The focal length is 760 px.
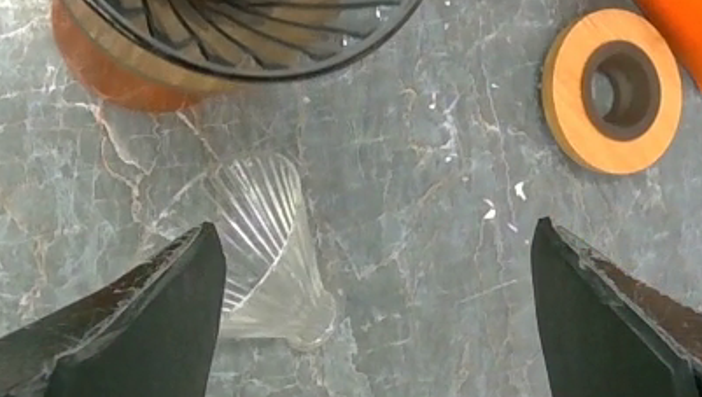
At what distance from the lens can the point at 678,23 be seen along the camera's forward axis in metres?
0.457

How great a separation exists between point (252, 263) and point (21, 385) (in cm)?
31.5

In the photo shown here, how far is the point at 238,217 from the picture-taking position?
0.386 m

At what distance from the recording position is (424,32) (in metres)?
0.423

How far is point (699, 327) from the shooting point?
0.301ft

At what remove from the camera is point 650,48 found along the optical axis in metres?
0.454

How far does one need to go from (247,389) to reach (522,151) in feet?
0.679

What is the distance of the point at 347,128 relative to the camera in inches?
16.03

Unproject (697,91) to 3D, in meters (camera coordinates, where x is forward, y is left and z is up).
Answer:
(0.501, -0.236, 0.073)

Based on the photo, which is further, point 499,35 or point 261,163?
point 499,35

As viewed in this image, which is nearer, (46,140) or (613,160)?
(46,140)

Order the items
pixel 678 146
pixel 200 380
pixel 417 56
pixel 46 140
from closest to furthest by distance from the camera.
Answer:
pixel 200 380 < pixel 46 140 < pixel 417 56 < pixel 678 146

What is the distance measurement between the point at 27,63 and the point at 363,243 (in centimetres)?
18.8

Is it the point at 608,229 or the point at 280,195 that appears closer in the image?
the point at 280,195

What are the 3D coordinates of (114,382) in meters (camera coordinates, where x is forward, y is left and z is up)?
(0.091, 0.027, -0.021)

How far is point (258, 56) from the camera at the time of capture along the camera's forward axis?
0.195 meters

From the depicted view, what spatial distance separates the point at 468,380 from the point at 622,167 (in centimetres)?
15.6

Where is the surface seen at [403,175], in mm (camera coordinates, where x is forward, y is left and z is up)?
(420, -30, 13)

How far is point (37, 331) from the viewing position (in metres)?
0.096

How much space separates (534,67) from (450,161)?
0.082 m

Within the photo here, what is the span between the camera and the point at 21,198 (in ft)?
1.146

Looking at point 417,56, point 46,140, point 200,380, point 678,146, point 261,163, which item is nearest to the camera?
point 200,380

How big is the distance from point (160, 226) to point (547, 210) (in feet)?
0.746
